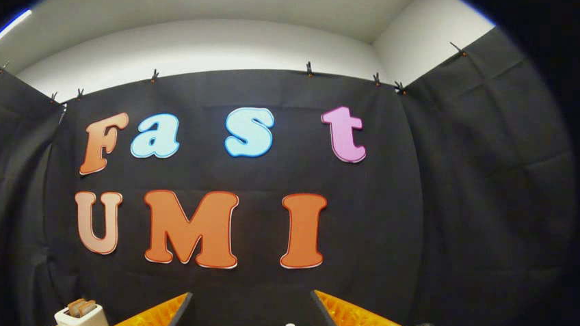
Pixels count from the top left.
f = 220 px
Question: Estimate how far from the lens the white toaster at x=85, y=322 is. Give it in m.
Answer: Approx. 0.25 m.

Question: Report the depth value at the spot at x=128, y=68. Give it in m.
Answer: Approx. 1.05 m.

Question: Verify: the spot at x=149, y=137 has smaller depth from the camera than the spot at x=366, y=300. True or false?
Answer: False.

